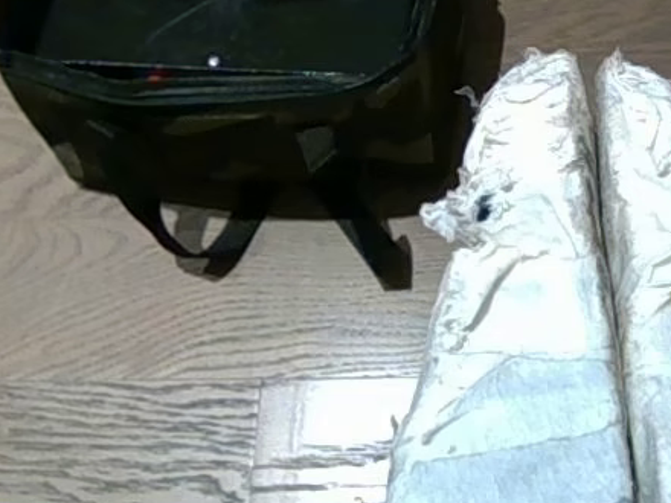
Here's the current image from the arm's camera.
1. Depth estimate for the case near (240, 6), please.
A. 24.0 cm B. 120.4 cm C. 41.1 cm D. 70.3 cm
D. 70.3 cm
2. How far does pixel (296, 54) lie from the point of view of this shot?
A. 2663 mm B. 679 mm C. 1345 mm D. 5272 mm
B. 679 mm
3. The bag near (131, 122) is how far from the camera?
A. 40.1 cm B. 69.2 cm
B. 69.2 cm
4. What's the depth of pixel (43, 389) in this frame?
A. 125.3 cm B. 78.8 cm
B. 78.8 cm
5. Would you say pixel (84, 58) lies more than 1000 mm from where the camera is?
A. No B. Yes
A. No
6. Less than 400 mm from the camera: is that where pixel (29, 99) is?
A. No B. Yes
A. No
